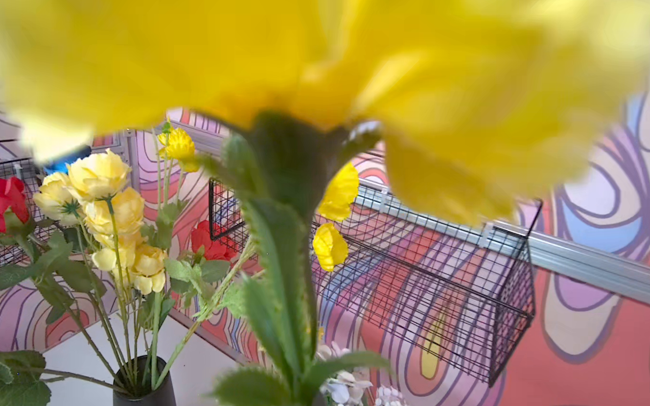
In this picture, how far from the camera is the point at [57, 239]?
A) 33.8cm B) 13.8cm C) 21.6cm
A) 33.8cm
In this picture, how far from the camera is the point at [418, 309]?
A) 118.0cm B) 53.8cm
B) 53.8cm
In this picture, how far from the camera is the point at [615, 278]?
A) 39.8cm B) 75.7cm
A) 39.8cm
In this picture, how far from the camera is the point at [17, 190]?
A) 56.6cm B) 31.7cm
B) 31.7cm
